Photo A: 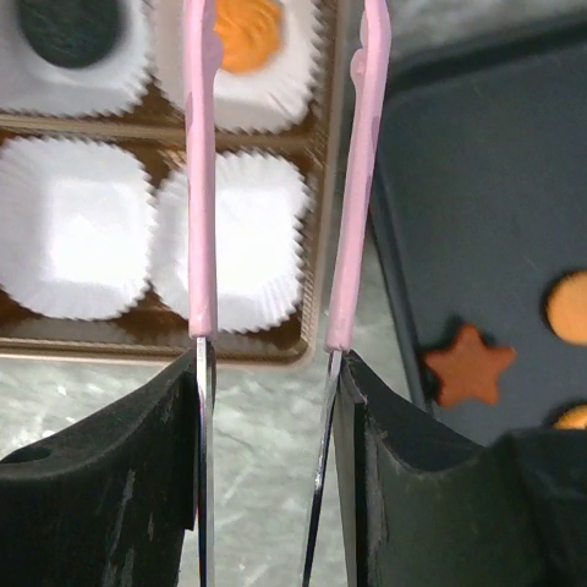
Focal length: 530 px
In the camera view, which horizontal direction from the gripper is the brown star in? right
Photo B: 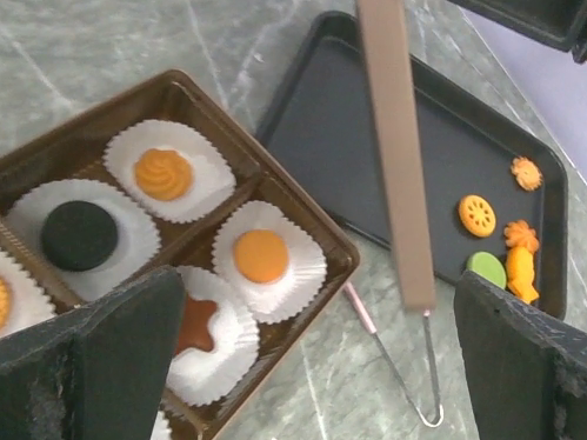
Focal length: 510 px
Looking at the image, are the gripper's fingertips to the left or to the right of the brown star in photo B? right
